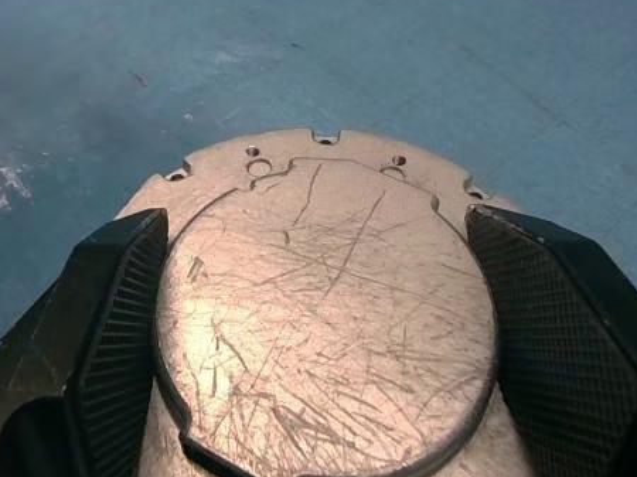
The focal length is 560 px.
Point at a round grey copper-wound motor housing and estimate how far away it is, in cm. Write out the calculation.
Pixel: (327, 351)
Endpoints: (157, 329), (493, 311)
Size in pixels = √((493 − 157)² + (329 − 311)²) = 336 px
True size ≈ 5.3 cm
Distance = focal length × true size / size in pixels = 560 × 5.3 / 336 = 8.8 cm
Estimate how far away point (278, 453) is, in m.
0.07
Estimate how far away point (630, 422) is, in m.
0.06
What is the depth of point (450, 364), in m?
0.08
